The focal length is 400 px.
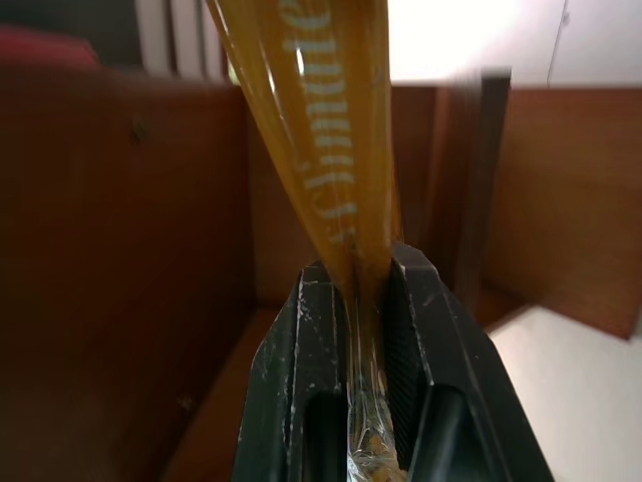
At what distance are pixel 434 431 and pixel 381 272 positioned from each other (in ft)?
0.091

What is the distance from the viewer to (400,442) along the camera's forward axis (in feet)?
0.229

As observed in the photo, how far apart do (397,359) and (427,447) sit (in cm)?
1.4

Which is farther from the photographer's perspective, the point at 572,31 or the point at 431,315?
the point at 572,31

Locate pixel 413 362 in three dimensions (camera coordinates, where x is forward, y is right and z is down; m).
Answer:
(0.064, 0.015, 0.019)

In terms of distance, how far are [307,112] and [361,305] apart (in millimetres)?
36

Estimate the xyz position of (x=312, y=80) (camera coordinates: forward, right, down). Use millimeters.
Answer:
(62, -1, -25)

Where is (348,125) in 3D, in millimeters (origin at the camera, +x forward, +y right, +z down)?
(63, 4, -19)

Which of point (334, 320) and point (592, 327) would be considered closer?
point (334, 320)

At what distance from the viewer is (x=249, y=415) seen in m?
0.059

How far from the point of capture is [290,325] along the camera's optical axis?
0.221 feet

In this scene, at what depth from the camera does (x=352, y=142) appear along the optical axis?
64 mm

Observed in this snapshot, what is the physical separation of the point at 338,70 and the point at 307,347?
0.044m

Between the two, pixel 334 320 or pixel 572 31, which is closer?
pixel 334 320

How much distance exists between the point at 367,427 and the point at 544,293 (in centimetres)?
25.8

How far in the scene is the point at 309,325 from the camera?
66 millimetres

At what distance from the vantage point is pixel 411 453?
0.065 metres

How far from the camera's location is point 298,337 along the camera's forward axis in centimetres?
6.5

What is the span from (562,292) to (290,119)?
288 mm

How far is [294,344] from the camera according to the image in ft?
0.211

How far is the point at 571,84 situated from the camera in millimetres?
262
